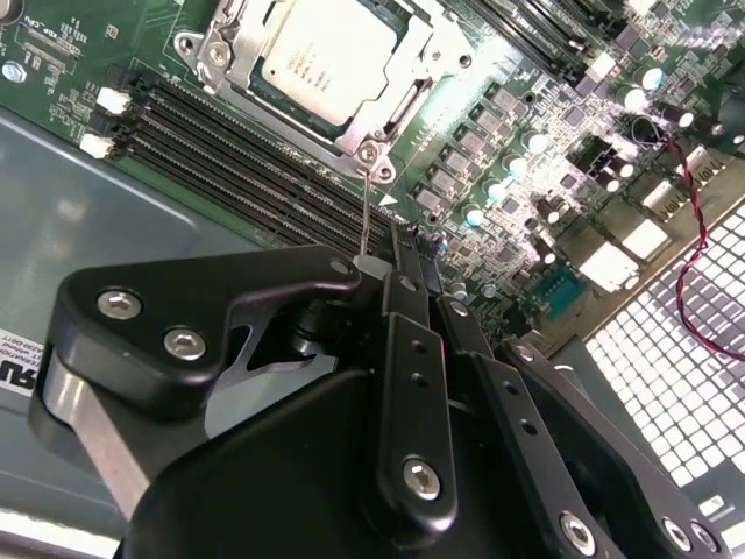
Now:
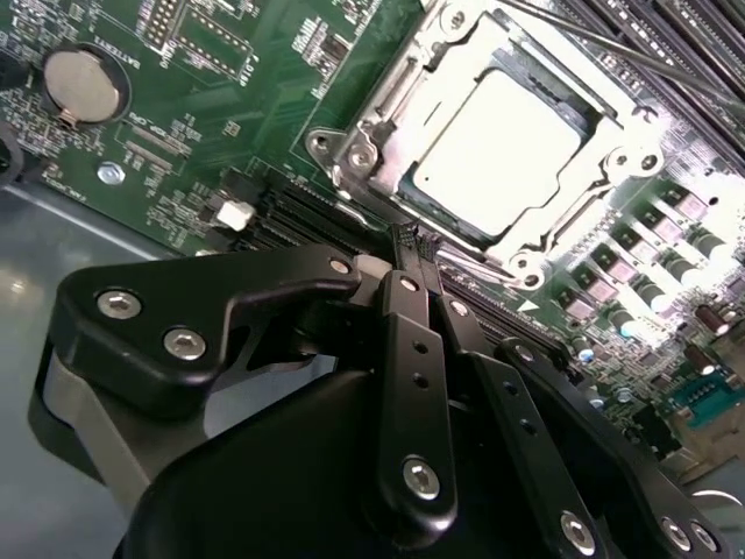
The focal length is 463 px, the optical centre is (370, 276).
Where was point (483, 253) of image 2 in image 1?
[334, 144]
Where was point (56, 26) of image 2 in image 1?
out of view
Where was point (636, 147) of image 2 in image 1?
[447, 45]
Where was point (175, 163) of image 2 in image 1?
[68, 63]
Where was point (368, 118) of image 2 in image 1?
[218, 19]
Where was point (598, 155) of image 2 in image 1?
[415, 51]
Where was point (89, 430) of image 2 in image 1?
on the gripper
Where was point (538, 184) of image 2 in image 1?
[368, 77]
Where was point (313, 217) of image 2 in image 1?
[187, 111]
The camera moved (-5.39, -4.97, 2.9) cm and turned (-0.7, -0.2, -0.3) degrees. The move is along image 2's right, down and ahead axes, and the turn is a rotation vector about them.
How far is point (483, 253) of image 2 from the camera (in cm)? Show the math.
In image 1: (334, 144)
Lens distortion: small
Without the rotation = (334, 144) rotated by (0.7, 0.2, 0.3) degrees = (336, 138)
Shift in x = 336 − 483 = -147 px
Pixels from centre = 336 − 370 = -34 px
Depth = (focal length × move right − pixels from centre × move ahead) / shift = (463 × (-5.39) − (-34) × 2.9) / (-147) = (-2495.57 − (-98.6)) / (-147) = -2396.97 / (-147) = 16.3 cm
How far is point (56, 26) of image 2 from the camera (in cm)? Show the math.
In image 1: out of view, so can't triangulate
Depth by eye ≈ 12.8 cm
